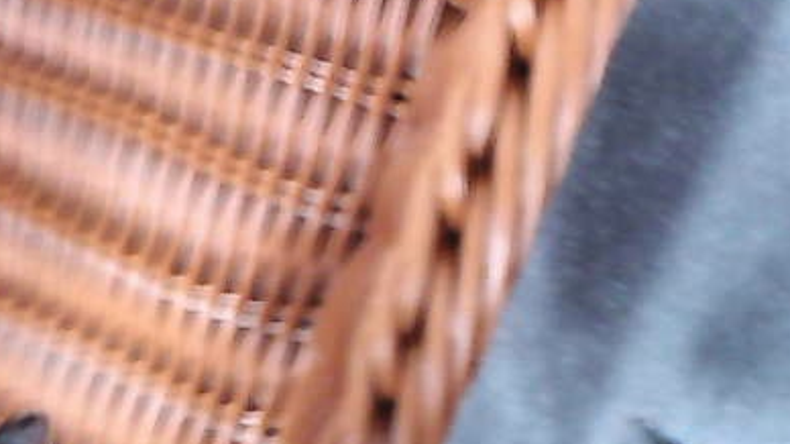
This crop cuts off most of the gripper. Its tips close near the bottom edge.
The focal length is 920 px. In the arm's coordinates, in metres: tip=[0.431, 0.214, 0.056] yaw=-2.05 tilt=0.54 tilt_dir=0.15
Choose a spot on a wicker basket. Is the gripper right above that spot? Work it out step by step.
Wicker basket: pixel (141, 108)
Where the gripper would land: (349, 437)
Offset right in the picture: about -0.052 m
Offset up in the picture: about 0.056 m
Picture right, in the arm's axes = (cos(yaw), sin(yaw)) = (cos(-2.05), sin(-2.05)) = (-0.461, -0.887)
Picture up, in the arm's axes = (-sin(yaw), cos(yaw)) = (0.887, -0.461)
Move = offset right * picture right + offset up * picture up = -0.052 * (-0.461, -0.887) + 0.056 * (0.887, -0.461) = (0.074, 0.020) m
New position = tip + move = (0.431, 0.214) + (0.074, 0.020) = (0.505, 0.234) m
Length of the move = sqrt(0.074^2 + 0.020^2) = 0.077 m
Lined up (within 0.02 m)? 0.077 >= 0.02, so no
